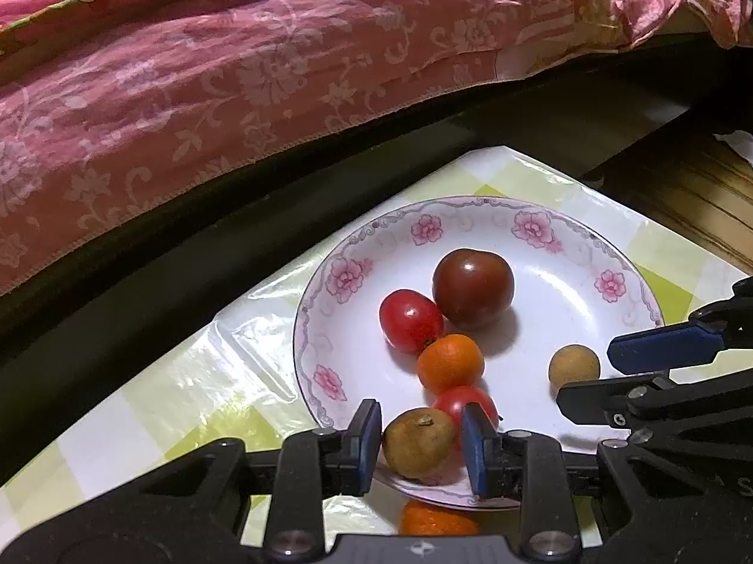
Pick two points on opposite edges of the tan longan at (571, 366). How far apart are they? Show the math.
Actual size ≈ 2.5 cm
Edge pixels: (547, 376), (598, 356)
Apparent size = √((598 - 547)² + (376 - 356)²) = 55 px
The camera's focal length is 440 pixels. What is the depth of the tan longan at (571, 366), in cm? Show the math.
Distance from the camera = focal length × actual size / apparent size = 440 × 2.5 / 55 = 20.0 cm
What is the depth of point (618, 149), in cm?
55.1
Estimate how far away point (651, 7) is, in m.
0.410
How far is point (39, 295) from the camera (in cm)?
17.8
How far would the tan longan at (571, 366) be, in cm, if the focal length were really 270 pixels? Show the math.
Distance from the camera = focal length × actual size / apparent size = 270 × 2.5 / 55 = 12.3 cm
